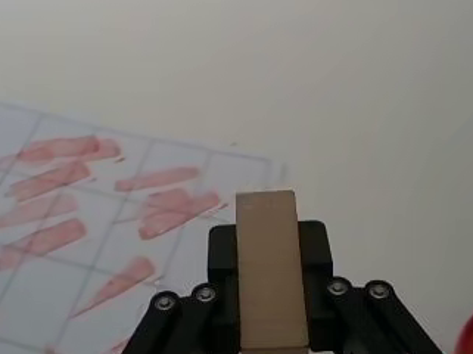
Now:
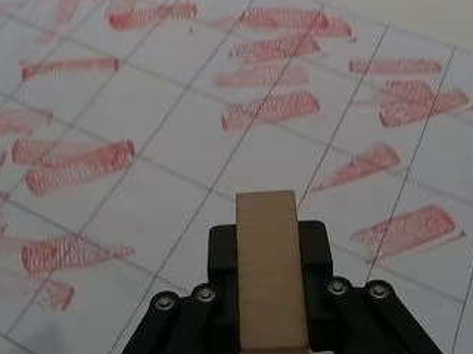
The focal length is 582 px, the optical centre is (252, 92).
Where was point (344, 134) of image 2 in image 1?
[106, 255]
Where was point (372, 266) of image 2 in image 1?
out of view
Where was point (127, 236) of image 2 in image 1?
out of view
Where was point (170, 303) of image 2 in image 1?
on the gripper
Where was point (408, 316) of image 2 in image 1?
on the gripper
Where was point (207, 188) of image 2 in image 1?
out of view
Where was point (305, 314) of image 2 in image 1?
on the gripper
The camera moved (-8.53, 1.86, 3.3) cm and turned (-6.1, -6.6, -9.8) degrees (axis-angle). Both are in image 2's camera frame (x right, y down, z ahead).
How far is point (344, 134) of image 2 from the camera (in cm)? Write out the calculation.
Match in image 1: (106, 255)
Lens distortion: small
With the camera's turn undone = (106, 255) rotated by (6.1, 6.6, 9.8) degrees = (159, 167)
Parallax in x = 159 - 344 = -185 px
Pixels from centre = 159 - 252 = -93 px
Depth = (focal length * move right - pixels from centre * move ahead) / parallax = (582 * (-8.53) - (-93) * 3.3) / (-185) = (-4964.46 - (-306.9)) / (-185) = -4657.56 / (-185) = 25.2 cm
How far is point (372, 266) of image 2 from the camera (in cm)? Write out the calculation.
Match in image 1: out of view, so can't triangulate
Depth by eye: about 21.7 cm
